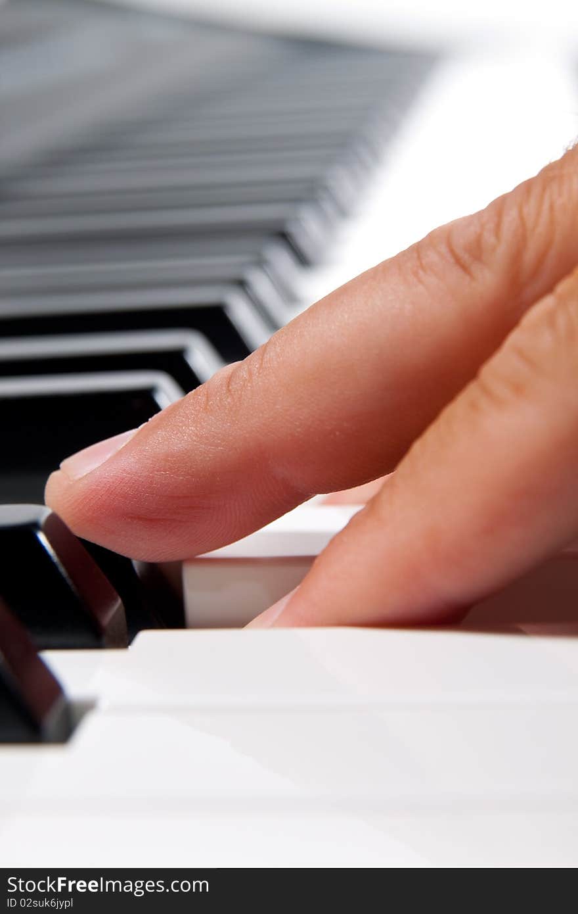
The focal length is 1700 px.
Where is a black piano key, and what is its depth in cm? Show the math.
Location: (139, 592)
Endpoints: (82, 539), (182, 627)
Span in pixels = sqrt((182 - 82)^2 + (627 - 539)^2) = 133 px
True span ≈ 1.7 cm
Distance from the camera = focal length * true span / span in pixels = 1700 * 1.7 / 133 = 21.7 cm
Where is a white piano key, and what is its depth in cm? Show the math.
Location: (257, 567)
Endpoints: (186, 614), (358, 504)
Span in pixels = sqrt((358 - 186)^2 + (614 - 504)^2) = 204 px
True span ≈ 2.6 cm
Distance from the camera = focal length * true span / span in pixels = 1700 * 2.6 / 204 = 21.7 cm
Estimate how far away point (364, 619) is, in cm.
19.7
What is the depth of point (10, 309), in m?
0.29
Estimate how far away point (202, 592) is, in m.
0.22
